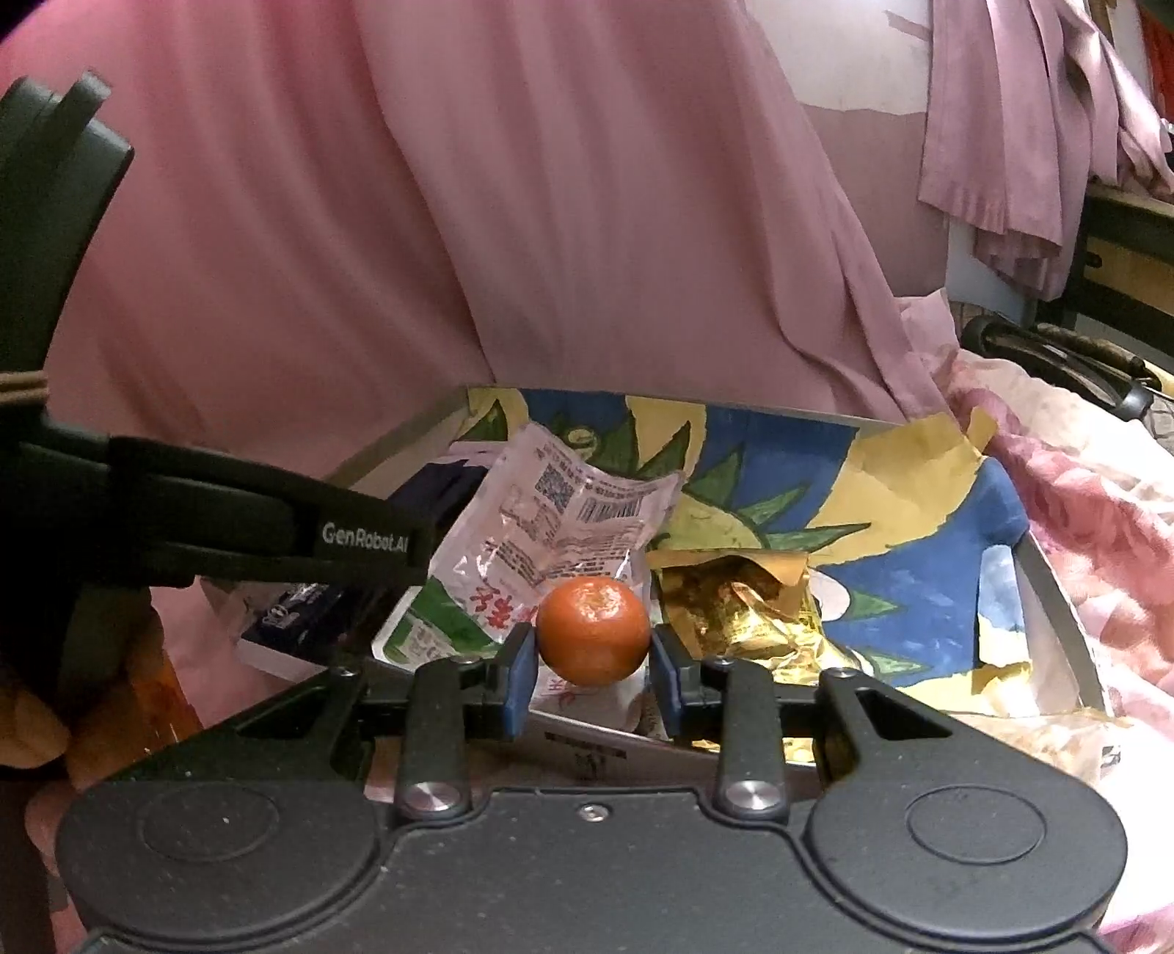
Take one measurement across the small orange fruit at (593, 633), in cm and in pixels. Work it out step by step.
Real size ≈ 2.8 cm
Opposite edges: (587, 577), (600, 688)
Apparent size = √((600 − 587)² + (688 − 577)²) = 112 px
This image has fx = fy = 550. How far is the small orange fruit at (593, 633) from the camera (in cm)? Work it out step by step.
Distance = focal length × real size ÷ apparent size = 550 × 2.8 ÷ 112 = 13.8 cm
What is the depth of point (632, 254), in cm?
37.5
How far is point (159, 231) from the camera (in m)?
0.242
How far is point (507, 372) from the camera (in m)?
0.404
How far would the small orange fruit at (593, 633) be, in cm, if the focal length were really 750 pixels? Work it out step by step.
Distance = focal length × real size ÷ apparent size = 750 × 2.8 ÷ 112 = 18.8 cm
